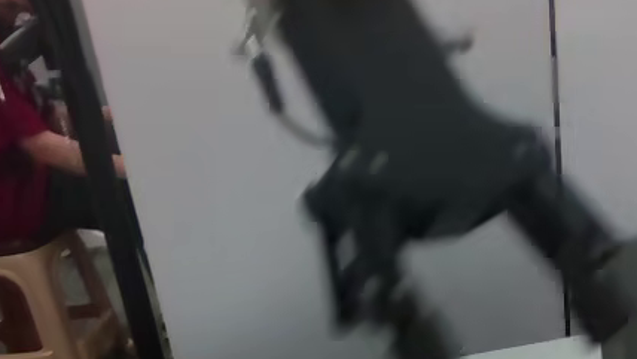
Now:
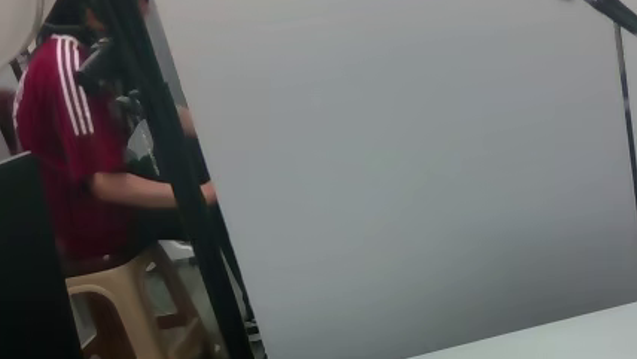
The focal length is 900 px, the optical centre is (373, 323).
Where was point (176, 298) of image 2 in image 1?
[89, 288]
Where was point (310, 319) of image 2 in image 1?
[223, 333]
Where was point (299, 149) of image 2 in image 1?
[224, 157]
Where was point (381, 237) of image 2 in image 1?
[303, 254]
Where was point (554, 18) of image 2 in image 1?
[492, 48]
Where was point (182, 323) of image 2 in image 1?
[94, 315]
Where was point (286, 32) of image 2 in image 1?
[217, 35]
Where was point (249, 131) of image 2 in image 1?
[171, 134]
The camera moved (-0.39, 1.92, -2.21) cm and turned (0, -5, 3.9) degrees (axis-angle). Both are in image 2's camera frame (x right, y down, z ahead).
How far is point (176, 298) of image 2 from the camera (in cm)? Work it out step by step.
Match in image 1: (89, 288)
Lens distortion: small
With the camera's turn undone = (89, 288) rotated by (0, 5, -3.9) degrees = (172, 305)
Disparity in y = 305 - 298 = 7 px, too small to triangulate
Depth by eye ≈ 268.8 cm
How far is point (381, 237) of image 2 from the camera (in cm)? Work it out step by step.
Match in image 1: (303, 254)
Lens distortion: small
With the camera's turn undone = (303, 254) rotated by (0, 5, -3.9) degrees = (377, 256)
Disparity in y = 256 - 237 = 19 px
Pixels from centre = 256 - 323 = -67 px
Depth = (focal length * move down - pixels from centre * move ahead) / disparity = (900 * 1.92 - (-67) * (-2.21)) / 19 = (1728 - 148.07) / 19 = 1579.93 / 19 = 83.2 cm
